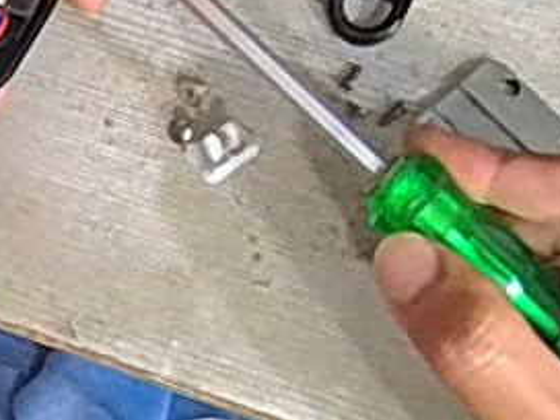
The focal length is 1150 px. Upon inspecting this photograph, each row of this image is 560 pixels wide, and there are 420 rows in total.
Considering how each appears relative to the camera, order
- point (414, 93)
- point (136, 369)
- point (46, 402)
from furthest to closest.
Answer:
point (46, 402), point (414, 93), point (136, 369)

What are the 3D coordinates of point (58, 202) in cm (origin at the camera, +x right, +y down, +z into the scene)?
(-6.5, -0.2, 33.4)

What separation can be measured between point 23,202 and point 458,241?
0.129 m

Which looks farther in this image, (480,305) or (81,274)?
(81,274)

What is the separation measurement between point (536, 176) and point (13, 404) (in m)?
0.367

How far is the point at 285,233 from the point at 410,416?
6.3 centimetres

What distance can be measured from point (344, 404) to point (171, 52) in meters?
0.120

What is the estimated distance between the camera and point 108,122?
344 millimetres

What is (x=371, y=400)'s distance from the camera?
0.320 meters

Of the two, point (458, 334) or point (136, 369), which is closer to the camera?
point (458, 334)

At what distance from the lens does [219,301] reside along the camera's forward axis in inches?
12.88

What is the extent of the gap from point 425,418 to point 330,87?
103mm

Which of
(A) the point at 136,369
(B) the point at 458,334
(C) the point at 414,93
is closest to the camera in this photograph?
(B) the point at 458,334

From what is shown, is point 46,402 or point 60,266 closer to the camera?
point 60,266

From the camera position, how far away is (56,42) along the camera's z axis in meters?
0.350

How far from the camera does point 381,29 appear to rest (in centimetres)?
35.8

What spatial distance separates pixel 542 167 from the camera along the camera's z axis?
10.73 inches

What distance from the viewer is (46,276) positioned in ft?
1.068

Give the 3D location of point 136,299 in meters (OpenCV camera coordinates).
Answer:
(-0.041, 0.025, 0.325)

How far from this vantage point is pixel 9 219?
0.331m

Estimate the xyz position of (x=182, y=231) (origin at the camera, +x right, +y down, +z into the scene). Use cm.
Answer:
(-2.8, 0.6, 33.3)

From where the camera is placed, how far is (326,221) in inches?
13.29

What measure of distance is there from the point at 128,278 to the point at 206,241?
25 mm
